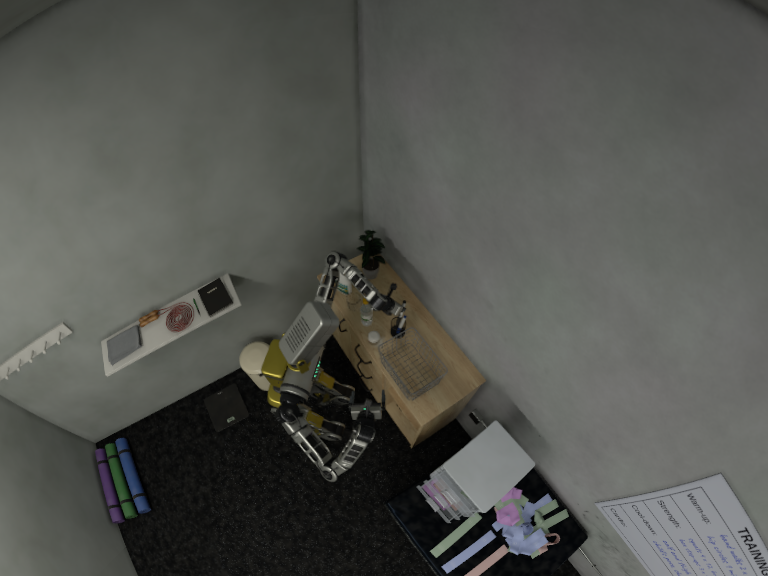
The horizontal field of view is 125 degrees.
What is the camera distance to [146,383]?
202.3cm

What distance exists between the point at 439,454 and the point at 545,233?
1812 mm

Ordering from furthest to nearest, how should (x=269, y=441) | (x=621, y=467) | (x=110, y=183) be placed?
1. (x=269, y=441)
2. (x=110, y=183)
3. (x=621, y=467)

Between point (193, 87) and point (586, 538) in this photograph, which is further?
point (586, 538)

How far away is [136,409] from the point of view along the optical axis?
213.0cm

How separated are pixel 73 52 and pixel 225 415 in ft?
7.91

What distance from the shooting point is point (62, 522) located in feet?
3.82

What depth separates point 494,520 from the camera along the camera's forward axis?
1.46m

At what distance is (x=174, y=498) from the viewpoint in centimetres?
191.4

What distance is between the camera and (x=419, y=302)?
200.5cm

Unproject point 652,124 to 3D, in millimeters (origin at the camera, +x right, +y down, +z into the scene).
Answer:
(573, -349, 537)

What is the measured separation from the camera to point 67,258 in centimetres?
114.1

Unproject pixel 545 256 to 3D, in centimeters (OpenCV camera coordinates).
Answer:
(51.0, -9.9, 102.6)

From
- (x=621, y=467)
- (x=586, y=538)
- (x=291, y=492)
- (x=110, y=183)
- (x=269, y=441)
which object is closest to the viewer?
(x=621, y=467)

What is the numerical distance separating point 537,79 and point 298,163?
1.21 metres

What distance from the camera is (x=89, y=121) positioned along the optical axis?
2.851ft

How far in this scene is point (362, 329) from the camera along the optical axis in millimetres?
1896

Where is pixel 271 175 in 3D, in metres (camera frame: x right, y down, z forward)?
(-0.545, -0.545, 1.583)

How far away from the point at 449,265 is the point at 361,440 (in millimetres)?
848

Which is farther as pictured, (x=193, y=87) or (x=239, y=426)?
(x=239, y=426)

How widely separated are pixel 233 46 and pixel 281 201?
848 mm

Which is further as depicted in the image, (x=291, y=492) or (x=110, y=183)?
(x=291, y=492)

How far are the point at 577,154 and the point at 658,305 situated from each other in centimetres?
44.4
